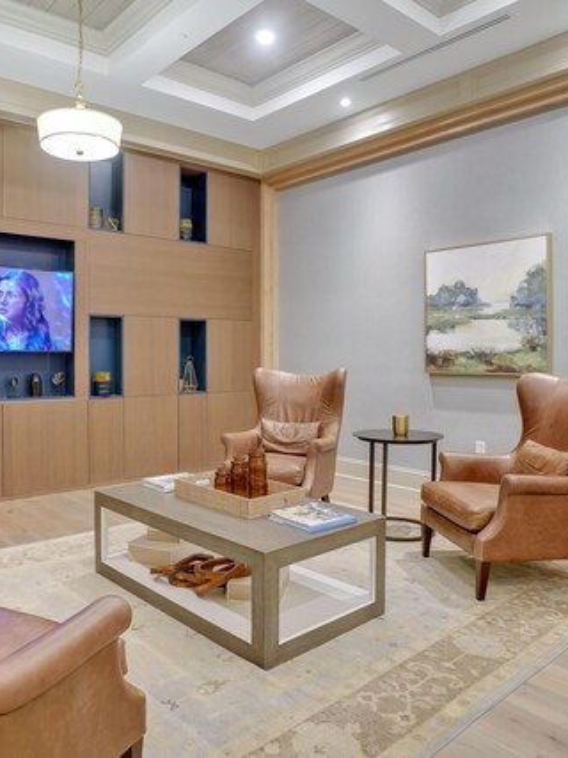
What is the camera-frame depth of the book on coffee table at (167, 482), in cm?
327.9
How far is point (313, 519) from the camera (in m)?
2.639
